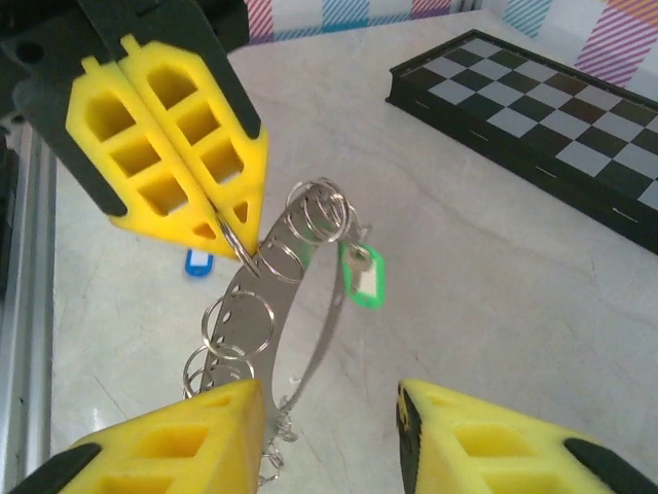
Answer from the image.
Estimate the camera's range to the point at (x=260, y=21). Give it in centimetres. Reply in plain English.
The point at (x=260, y=21) sits 64.8 centimetres from the camera.
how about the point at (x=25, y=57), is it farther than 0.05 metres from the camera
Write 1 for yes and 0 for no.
1
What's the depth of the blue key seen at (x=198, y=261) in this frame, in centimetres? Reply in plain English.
The distance from the camera to the blue key seen at (x=198, y=261) is 34.9 centimetres.
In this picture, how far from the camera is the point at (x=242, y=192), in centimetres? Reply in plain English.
Measured from the camera, the point at (x=242, y=192) is 11.7 centimetres away.
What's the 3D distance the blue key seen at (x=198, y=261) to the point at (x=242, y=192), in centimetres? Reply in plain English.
Taking depth into account, the blue key seen at (x=198, y=261) and the point at (x=242, y=192) are 24.9 centimetres apart.
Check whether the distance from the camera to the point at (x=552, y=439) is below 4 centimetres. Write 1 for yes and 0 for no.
0
